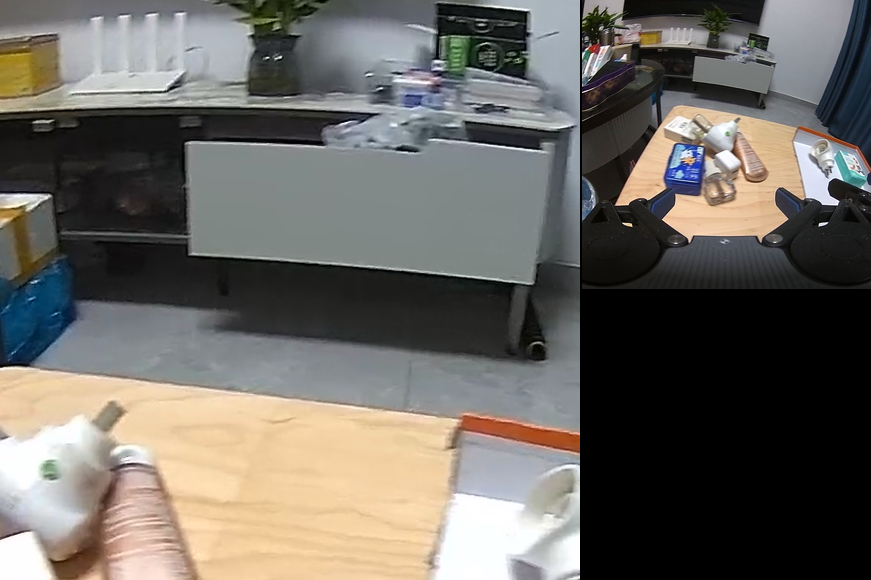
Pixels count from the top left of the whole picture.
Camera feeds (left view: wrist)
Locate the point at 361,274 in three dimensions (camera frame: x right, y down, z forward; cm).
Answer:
(16.4, -3.6, 181.2)

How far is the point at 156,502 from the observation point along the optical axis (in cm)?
36.3

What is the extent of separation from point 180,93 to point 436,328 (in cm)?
71.1

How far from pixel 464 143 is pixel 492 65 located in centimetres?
38.8

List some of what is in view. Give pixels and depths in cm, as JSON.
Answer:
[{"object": "white plug", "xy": [579, 553], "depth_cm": 30.4}]

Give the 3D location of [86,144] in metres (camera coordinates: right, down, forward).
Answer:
(-0.398, -0.298, 1.511)

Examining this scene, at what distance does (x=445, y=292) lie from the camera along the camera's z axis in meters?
1.735

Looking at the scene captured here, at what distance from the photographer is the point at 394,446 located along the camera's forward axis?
46.0cm

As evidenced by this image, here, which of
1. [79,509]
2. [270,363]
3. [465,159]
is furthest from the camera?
[270,363]

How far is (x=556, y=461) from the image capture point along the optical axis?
387 mm

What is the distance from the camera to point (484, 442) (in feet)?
1.306

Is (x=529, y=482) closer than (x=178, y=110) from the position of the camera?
Yes

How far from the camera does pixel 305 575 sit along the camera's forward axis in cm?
35.2

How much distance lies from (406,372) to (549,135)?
1.622 ft

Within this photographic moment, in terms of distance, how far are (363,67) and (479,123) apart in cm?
45.6

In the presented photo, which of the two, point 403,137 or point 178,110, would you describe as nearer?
point 403,137

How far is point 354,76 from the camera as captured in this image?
170.1cm

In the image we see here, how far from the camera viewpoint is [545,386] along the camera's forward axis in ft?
4.457
